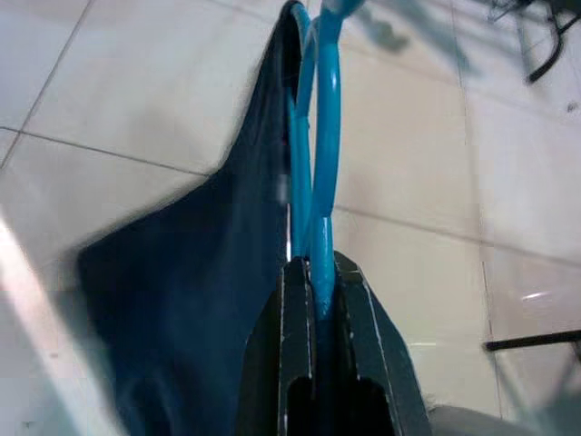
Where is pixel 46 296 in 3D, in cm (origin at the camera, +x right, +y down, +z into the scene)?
(-41.1, 13.3, 61.0)

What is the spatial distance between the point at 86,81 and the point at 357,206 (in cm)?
67.7

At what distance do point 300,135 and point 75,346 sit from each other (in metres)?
0.62

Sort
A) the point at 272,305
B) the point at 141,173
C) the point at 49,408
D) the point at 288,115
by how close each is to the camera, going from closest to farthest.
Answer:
the point at 272,305 → the point at 288,115 → the point at 49,408 → the point at 141,173

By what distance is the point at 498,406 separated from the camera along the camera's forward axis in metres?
0.80

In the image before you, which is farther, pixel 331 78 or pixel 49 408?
pixel 49 408

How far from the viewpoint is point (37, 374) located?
56.1 centimetres

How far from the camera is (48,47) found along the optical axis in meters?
0.81

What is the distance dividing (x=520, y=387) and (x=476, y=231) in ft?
1.25

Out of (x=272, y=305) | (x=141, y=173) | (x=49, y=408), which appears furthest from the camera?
(x=141, y=173)

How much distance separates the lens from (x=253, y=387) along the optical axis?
0.06m

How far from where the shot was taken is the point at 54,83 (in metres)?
0.79

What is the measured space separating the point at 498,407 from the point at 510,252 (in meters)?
0.39

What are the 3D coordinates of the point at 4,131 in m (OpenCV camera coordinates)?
(-0.553, -0.164, 0.702)

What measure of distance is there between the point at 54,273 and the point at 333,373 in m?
0.70

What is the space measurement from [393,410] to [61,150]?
844 mm

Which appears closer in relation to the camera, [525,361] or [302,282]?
[302,282]

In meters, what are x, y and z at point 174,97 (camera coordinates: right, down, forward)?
(-0.279, -0.279, 0.863)

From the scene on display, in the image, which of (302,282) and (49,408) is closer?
(302,282)

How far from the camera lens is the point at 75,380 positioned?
569 mm

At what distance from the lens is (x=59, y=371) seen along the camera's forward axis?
0.57 m

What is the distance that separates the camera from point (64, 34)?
2.749ft

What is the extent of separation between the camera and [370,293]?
3.14 inches
